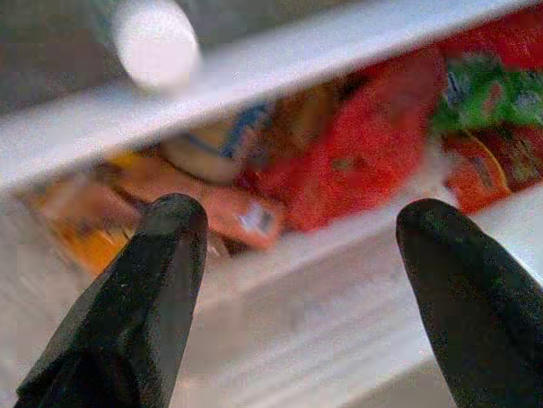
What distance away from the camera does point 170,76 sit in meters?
0.137

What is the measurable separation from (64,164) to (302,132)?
0.206 m

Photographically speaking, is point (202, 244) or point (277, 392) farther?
point (277, 392)

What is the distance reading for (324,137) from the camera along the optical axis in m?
0.305

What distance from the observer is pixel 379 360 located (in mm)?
512

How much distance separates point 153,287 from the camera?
63 millimetres

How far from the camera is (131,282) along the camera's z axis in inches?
2.52

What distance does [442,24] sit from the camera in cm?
17.7

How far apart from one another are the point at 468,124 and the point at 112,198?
28.4cm

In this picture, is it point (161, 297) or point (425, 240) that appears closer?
point (161, 297)

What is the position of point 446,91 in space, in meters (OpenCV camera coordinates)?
(0.142, -0.092, 0.291)

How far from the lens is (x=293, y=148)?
1.050 feet

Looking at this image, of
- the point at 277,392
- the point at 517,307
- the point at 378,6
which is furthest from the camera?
the point at 277,392

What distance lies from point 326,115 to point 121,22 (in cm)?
20.5

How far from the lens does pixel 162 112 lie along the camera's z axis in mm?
145

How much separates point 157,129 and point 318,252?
0.208 metres

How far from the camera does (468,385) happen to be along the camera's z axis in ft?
0.238

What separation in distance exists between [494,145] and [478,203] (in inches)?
2.21

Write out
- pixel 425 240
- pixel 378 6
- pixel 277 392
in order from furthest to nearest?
pixel 277 392, pixel 378 6, pixel 425 240

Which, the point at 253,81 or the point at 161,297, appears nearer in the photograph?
the point at 161,297

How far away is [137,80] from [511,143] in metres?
0.338

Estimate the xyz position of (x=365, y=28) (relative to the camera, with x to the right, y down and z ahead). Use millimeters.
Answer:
(46, -85, 174)

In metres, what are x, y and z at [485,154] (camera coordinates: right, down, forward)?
(0.196, -0.046, 0.329)
